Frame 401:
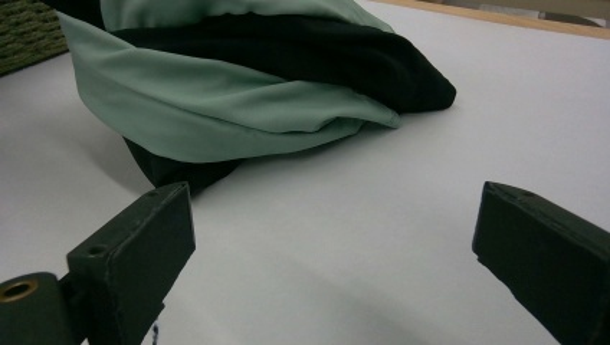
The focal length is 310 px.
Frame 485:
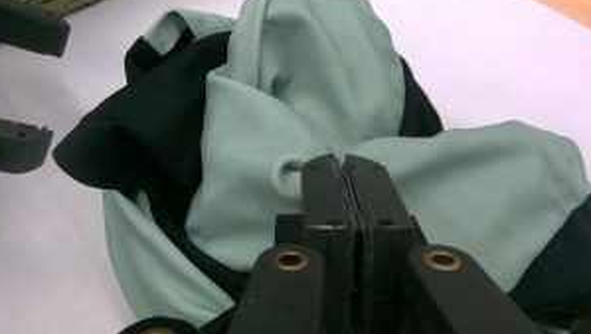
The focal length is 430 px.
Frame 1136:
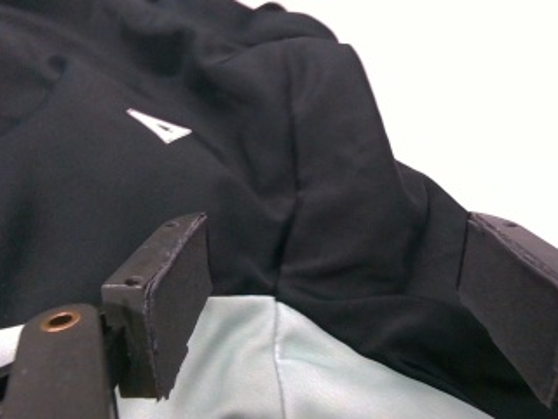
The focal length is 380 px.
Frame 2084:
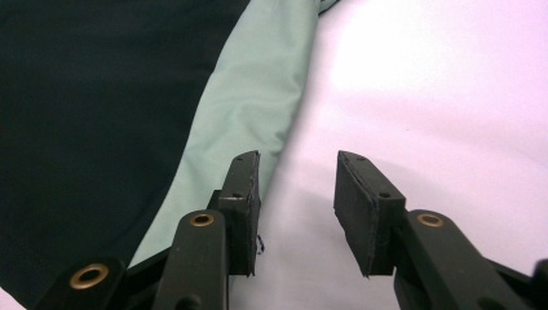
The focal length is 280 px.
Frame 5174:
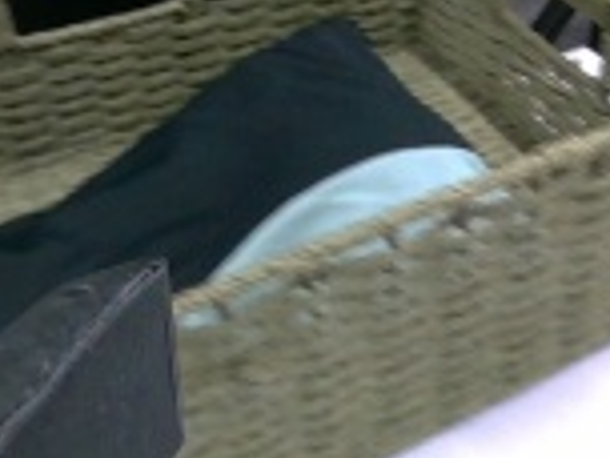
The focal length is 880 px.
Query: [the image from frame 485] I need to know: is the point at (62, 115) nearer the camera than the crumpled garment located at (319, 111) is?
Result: Nope.
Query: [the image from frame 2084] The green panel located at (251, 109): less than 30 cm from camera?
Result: Yep.
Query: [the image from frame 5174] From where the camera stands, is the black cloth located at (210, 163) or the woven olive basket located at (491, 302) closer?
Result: Between the black cloth located at (210, 163) and the woven olive basket located at (491, 302), the lens is nearest to the woven olive basket.
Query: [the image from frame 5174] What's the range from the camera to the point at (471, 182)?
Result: Relative to the camera, the point at (471, 182) sits at a depth of 25.6 cm.
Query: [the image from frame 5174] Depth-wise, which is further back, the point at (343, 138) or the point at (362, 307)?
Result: Checking the point at (343, 138) against the point at (362, 307), the farther from the camera turns out to be the point at (343, 138).
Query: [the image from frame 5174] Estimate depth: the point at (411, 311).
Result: The depth of the point at (411, 311) is 27.8 cm.
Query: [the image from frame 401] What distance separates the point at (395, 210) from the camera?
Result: Seen from the camera, the point at (395, 210) lies at a depth of 17.1 cm.
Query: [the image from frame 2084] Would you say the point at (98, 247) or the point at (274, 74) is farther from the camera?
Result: Of the point at (98, 247) and the point at (274, 74), the more distant from the viewpoint is the point at (274, 74).
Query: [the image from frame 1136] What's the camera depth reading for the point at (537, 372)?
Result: Seen from the camera, the point at (537, 372) lies at a depth of 6.9 cm.
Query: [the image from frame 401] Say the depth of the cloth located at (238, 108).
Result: The camera sees the cloth located at (238, 108) at a depth of 17.9 cm.
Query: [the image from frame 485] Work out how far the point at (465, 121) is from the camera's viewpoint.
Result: The z-distance from the camera to the point at (465, 121) is 27.2 cm.
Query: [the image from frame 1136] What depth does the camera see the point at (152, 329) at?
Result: Measured from the camera, the point at (152, 329) is 6.9 cm away.
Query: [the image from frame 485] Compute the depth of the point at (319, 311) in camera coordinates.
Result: Relative to the camera, the point at (319, 311) sits at a depth of 6.0 cm.
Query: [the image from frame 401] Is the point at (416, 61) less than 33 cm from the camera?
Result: Yep.
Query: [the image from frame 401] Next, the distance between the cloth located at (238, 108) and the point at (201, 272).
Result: The real-world distance between the cloth located at (238, 108) and the point at (201, 272) is approximately 9.0 cm.
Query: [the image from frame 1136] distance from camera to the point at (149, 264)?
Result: The point at (149, 264) appears at a camera distance of 7.5 cm.
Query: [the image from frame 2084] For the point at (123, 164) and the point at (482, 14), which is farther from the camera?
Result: Between the point at (482, 14) and the point at (123, 164), the one that lies farther from the camera is the point at (482, 14).
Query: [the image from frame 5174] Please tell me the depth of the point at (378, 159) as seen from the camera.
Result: Measured from the camera, the point at (378, 159) is 34.5 cm away.
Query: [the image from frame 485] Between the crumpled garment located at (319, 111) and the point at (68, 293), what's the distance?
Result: The distance from the crumpled garment located at (319, 111) to the point at (68, 293) is 14.9 cm.
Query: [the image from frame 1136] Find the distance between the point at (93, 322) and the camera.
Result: By my estimate, the point at (93, 322) is 6.4 cm from the camera.
